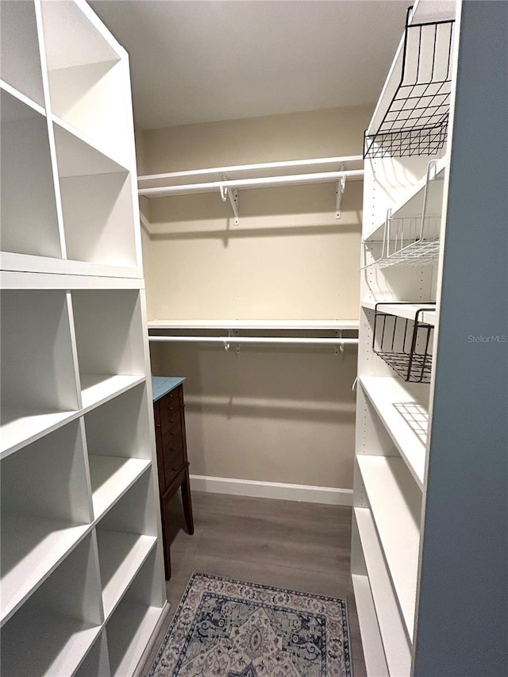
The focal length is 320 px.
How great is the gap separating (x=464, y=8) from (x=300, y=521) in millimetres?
2327

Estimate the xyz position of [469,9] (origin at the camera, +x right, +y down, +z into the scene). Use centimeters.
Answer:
(35, -54, 52)

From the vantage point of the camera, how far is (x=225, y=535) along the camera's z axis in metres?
1.96

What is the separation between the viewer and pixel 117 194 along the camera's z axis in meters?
1.24

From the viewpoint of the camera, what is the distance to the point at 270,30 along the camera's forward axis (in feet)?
4.28

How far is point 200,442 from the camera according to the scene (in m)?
2.34

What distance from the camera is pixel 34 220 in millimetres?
860

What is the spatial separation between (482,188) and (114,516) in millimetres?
1713

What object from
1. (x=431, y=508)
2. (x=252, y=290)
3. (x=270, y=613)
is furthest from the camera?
(x=252, y=290)

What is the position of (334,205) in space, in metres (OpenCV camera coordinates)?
(0.49, -0.81, 1.93)

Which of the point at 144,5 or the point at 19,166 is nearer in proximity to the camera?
the point at 19,166

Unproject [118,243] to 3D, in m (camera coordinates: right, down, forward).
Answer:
(-0.54, -0.38, 1.27)

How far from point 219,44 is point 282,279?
3.87 feet

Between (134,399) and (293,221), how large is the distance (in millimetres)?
1409

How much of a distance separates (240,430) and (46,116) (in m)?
1.97

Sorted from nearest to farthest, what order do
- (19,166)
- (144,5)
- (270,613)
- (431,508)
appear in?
(431,508)
(19,166)
(144,5)
(270,613)

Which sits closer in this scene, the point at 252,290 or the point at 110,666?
the point at 110,666

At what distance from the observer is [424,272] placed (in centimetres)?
142

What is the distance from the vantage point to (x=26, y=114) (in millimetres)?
781

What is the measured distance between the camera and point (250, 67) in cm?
151

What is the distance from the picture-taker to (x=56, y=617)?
105cm

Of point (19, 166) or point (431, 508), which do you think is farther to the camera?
point (19, 166)

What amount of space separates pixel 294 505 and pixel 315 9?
2.63 m
